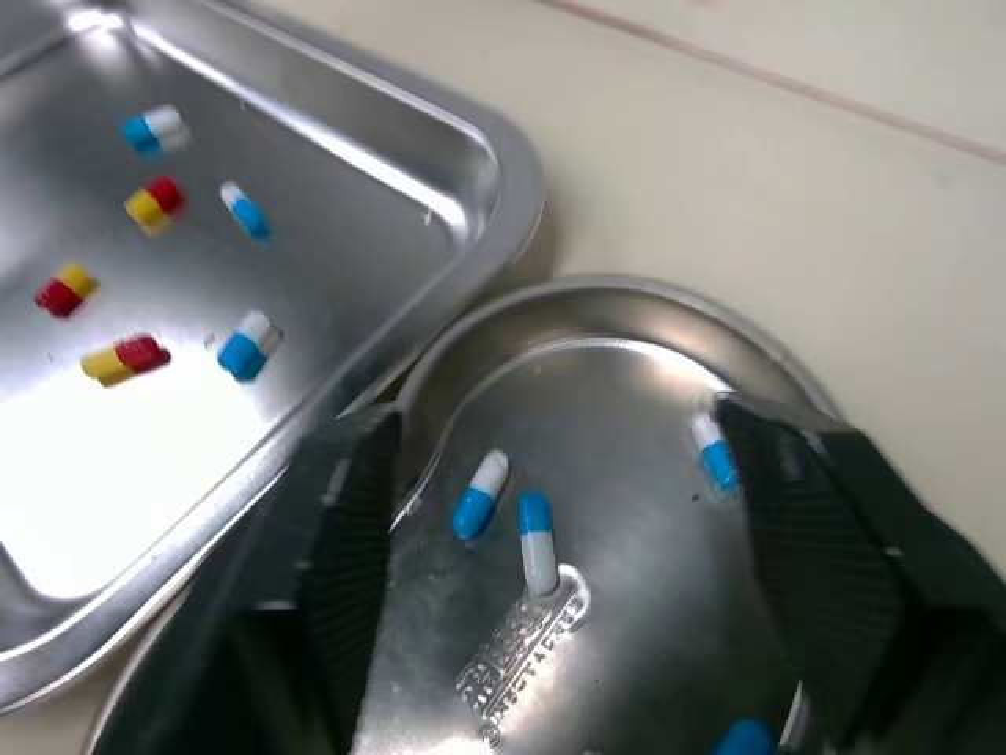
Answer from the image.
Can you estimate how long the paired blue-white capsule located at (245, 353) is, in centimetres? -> 1.9 cm.
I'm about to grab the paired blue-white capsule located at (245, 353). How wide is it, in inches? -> 0.5 in.
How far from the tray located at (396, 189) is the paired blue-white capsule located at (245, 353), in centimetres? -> 7.6 cm.
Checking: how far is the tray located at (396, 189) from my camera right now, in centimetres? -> 21.1 cm.
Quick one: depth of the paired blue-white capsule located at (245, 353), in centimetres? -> 17.9 cm.
